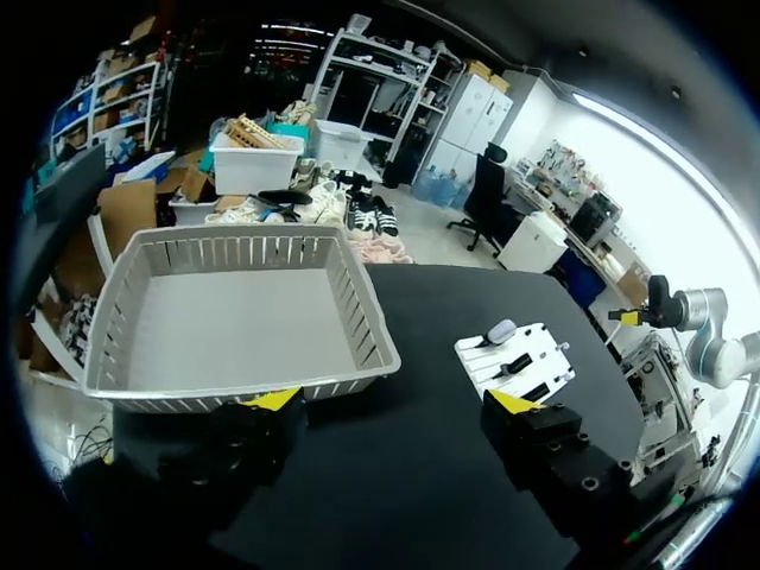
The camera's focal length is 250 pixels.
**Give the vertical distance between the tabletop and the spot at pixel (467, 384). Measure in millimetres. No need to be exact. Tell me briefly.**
Its height is 0 millimetres.

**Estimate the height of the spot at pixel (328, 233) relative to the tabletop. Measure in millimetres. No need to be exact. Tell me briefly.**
It's 69 millimetres up.

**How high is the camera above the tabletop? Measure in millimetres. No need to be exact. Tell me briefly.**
It's 276 millimetres up.

